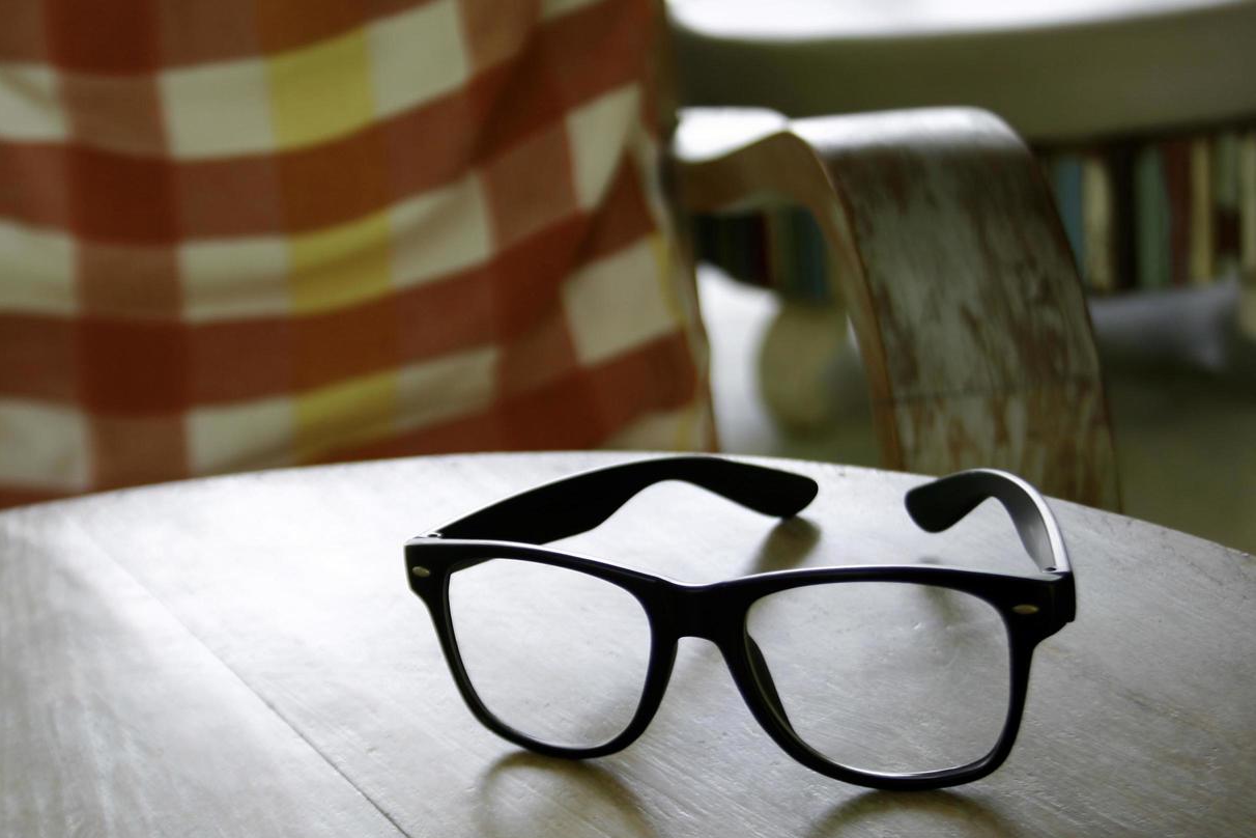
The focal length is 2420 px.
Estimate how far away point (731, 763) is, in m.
0.49
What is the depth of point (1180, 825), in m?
0.45
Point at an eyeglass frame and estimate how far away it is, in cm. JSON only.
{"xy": [738, 597], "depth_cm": 48.4}
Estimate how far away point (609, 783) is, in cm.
48.6
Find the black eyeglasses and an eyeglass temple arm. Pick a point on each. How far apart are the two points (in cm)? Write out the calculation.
Black eyeglasses: at (770, 630), depth: about 53.8 cm
Eyeglass temple arm: at (620, 490), depth: about 60.3 cm
Offset in the image plane: about 4.4 cm
Depth offset = 60.3 - 53.8 = 6.5 cm
Total distance = sqrt(offset in the image plane^2 + depth offset^2) = sqrt(4.4^2 + 6.5^2) = 7.8 cm
